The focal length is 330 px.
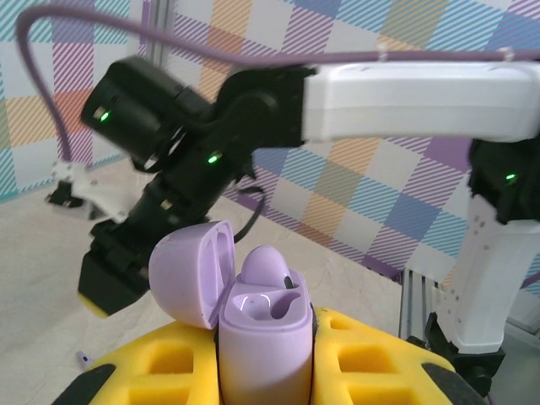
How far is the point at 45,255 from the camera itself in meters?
0.506

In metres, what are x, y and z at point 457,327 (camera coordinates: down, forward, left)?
(0.145, 0.382, -0.224)

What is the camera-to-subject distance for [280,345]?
0.062 meters

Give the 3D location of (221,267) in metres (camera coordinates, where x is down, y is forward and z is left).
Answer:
(0.017, 0.086, 0.011)

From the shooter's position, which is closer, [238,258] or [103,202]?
[103,202]

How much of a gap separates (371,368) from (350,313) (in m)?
0.562

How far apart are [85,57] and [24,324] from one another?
1.623 ft

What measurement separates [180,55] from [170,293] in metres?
0.828

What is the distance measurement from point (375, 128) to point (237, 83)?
4.26 inches

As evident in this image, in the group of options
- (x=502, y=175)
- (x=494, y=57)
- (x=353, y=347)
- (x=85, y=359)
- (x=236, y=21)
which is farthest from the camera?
(x=236, y=21)

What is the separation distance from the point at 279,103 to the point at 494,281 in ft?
0.955

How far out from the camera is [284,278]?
85 millimetres

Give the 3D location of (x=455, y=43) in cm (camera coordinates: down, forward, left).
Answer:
(-28.1, 57.5, -33.3)

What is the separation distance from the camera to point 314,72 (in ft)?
0.747

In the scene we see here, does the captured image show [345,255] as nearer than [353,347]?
No

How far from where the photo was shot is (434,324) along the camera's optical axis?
1.447ft

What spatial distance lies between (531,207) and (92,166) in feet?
2.655

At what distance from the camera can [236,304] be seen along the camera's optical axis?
74mm

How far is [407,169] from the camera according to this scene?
0.686 m

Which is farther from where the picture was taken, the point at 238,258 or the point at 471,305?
the point at 238,258

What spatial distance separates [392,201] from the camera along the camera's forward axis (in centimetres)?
72.3

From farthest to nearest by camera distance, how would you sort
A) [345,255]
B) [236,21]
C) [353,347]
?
[345,255], [236,21], [353,347]

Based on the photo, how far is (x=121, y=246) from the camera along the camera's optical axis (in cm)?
25.9
